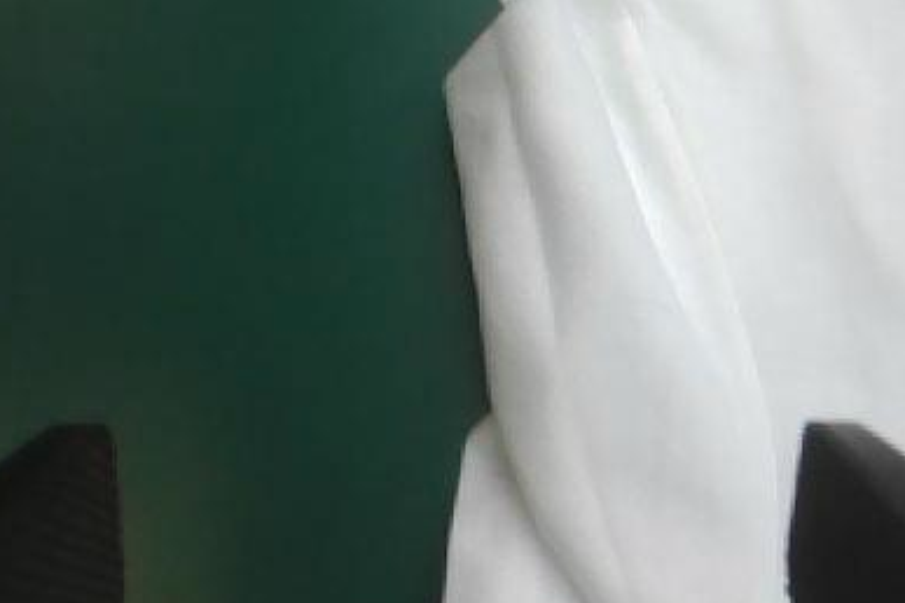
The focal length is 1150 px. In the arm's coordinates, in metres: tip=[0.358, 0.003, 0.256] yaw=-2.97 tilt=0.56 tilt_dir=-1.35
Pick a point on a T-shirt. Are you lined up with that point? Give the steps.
T-shirt: pixel (880, 164)
Going straight down, the gripper lands at: (488, 460)
Offset right in the picture ≈ 0.110 m
Offset up in the picture ≈ 0.075 m
Picture right, in the arm's axes = (cos(yaw), sin(yaw)) = (cos(-2.97), sin(-2.97)) = (-0.985, -0.171)
Picture up, in the arm's axes = (-sin(yaw), cos(yaw)) = (0.171, -0.985)
Move = offset right × picture right + offset up × picture up = 0.110 × (-0.985, -0.171) + 0.075 × (0.171, -0.985) = (-0.096, -0.093) m
Goal = tip + move = (0.358, 0.003) + (-0.096, -0.093) = (0.262, -0.090) m
Distance to move = √((-0.096)² + (-0.093)²) = 0.134 m
Lined up (within 0.02 m)? 0.134 ≥ 0.02, so no
